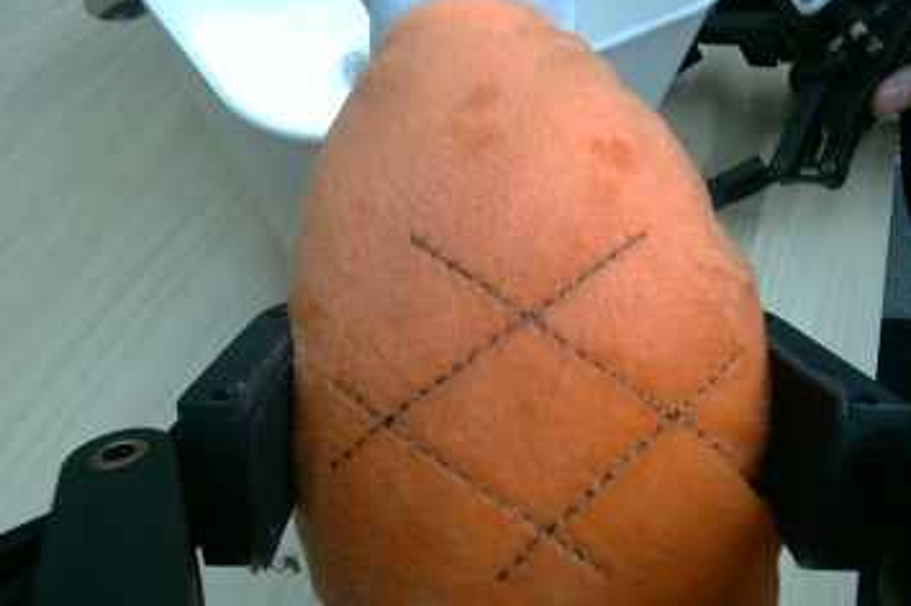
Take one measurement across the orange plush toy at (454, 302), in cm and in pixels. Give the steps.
Actual size ≈ 6.1 cm
Edges: (291, 307), (755, 295)
Apparent size = √((755 − 291)² + (307 − 295)²) = 464 px
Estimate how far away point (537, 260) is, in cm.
6.5
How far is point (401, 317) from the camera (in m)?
0.07
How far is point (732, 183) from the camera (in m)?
0.30
